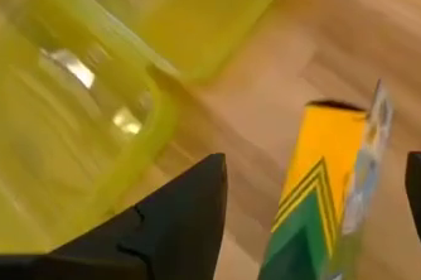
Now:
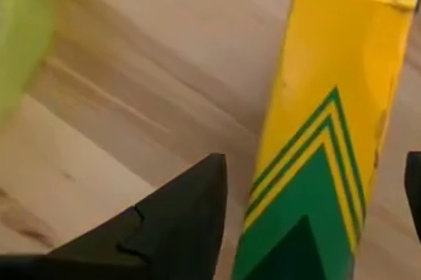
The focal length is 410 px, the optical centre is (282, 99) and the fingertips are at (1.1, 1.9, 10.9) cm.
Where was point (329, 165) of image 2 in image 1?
[317, 199]
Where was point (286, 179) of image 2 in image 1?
[293, 207]
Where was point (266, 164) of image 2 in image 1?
[283, 200]
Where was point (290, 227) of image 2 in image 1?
[294, 232]
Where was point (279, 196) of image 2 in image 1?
[288, 215]
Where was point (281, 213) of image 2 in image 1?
[289, 225]
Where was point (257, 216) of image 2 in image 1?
[277, 227]
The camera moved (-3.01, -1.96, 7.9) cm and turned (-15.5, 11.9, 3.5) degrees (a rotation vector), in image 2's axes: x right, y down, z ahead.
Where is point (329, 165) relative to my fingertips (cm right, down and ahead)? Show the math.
Match in image 1: (317, 199)
Lens distortion: small
Without the rotation = (317, 199) rotated by (15.5, -11.9, -3.5) degrees = (234, 86)
Parallax in x = 234 - 329 = -95 px
Pixels from centre = 234 - 282 = -48 px
Depth = (focal length * move right - pixels from centre * move ahead) / parallax = (410 * (-3.01) - (-48) * 7.9) / (-95) = (-1234.1 - (-379.2)) / (-95) = -854.9 / (-95) = 9.0 cm
Right of the camera = (x - centre x) * depth / focal length = (329 - 282) * 9.0 / 410 = 1.0 cm
Down from the camera = (y - centre y) * depth / focal length = (165 - 99) * 9.0 / 410 = 1.4 cm
Offset = (right, down, depth) - fingertips = (1.0, 1.4, 9.0) - (1.1, 1.9, 10.9) = (-0.1, -0.5, -1.9) cm
Between the fingers? maybe
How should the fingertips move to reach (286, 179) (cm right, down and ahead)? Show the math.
Match in image 1: (293, 207)
Lens distortion: small
Without the rotation = (293, 207) rotated by (15.5, -11.9, -3.5) degrees = (211, 96)
Parallax in y = 96 - 179 = -83 px
Pixels from centre = 96 - 99 = -3 px
Depth = (focal length * move down - pixels from centre * move ahead) / parallax = (410 * (-1.96) - (-3) * 7.9) / (-83) = (-803.6 - (-23.7)) / (-83) = -779.9 / (-83) = 9.4 cm
Right of the camera = (x - centre x) * depth / focal length = (286 - 282) * 9.4 / 410 = 0.1 cm
Down from the camera = (y - centre y) * depth / focal length = (179 - 99) * 9.4 / 410 = 1.8 cm
Offset = (right, down, depth) - fingertips = (0.1, 1.8, 9.4) - (1.1, 1.9, 10.9) = (-1.0, -0.1, -1.5) cm
Between the fingers? yes
